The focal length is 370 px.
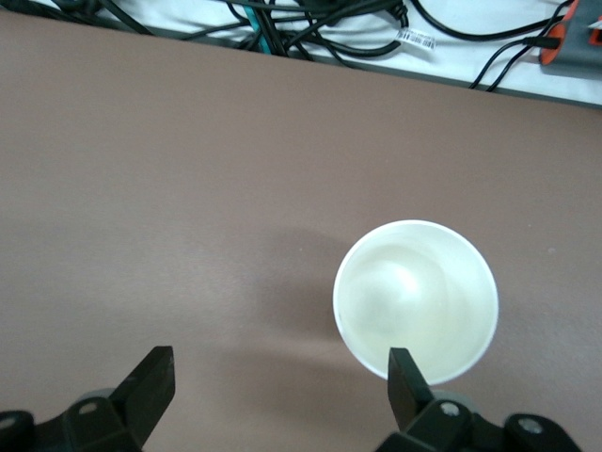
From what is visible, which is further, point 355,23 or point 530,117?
point 355,23

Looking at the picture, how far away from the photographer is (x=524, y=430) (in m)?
0.094

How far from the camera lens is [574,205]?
0.863 ft

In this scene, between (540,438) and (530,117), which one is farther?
(530,117)

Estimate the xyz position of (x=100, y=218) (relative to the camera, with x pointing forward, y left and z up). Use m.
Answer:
(0.266, 0.150, 0.008)

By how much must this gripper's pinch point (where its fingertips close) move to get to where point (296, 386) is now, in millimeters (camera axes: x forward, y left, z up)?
(79, -5, -42)

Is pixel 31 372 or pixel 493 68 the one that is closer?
pixel 31 372

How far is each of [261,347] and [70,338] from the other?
0.439ft

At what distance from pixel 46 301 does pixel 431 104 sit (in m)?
0.317

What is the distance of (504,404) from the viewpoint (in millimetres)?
239

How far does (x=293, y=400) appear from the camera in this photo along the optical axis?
24.2 cm

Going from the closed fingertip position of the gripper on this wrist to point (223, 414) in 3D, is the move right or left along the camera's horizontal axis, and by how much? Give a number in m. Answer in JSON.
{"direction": "left", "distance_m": 0.043}

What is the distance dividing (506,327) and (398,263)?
8.7 cm

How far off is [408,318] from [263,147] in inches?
6.34

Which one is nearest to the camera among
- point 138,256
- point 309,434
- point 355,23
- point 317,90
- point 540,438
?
point 540,438

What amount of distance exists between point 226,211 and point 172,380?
0.451 ft

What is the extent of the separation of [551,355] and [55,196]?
370 millimetres

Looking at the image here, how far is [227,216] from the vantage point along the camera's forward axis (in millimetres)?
265

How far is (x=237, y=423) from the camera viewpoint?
0.240 m

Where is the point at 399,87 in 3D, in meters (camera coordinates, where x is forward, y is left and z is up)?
(0.281, -0.074, 0.111)

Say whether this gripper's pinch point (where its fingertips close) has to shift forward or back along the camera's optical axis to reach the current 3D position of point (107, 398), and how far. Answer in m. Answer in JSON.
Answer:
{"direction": "back", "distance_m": 0.047}

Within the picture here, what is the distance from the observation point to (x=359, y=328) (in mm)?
246

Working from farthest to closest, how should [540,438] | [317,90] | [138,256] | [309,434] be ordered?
[317,90], [138,256], [309,434], [540,438]

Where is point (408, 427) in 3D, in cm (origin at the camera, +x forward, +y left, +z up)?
(9.7, -2.8, -5.3)

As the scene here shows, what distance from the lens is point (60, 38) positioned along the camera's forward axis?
0.293 m

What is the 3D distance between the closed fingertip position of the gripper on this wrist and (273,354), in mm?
87

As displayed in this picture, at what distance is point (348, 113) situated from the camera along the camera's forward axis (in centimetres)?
27.8
